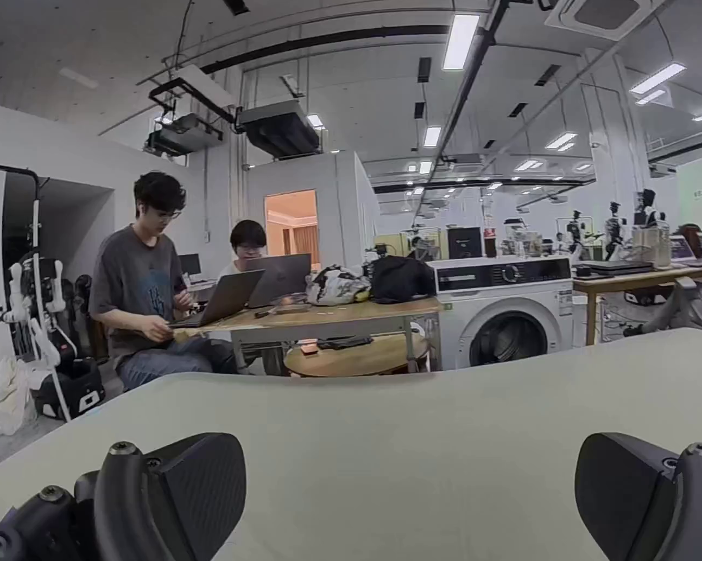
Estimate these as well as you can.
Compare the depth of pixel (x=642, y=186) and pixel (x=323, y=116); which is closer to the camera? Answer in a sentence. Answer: Pixel (x=642, y=186) is closer.
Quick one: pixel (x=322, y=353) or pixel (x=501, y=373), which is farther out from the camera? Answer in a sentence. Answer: I think pixel (x=322, y=353).
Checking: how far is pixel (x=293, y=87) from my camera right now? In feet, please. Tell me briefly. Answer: 20.5 ft or so.
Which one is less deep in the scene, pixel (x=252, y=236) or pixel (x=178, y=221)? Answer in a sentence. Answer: It's pixel (x=252, y=236).
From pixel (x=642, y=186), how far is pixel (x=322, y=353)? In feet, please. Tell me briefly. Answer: 22.3 ft
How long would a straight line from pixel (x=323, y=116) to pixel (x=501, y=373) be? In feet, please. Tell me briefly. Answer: Best guess: 27.9 ft.
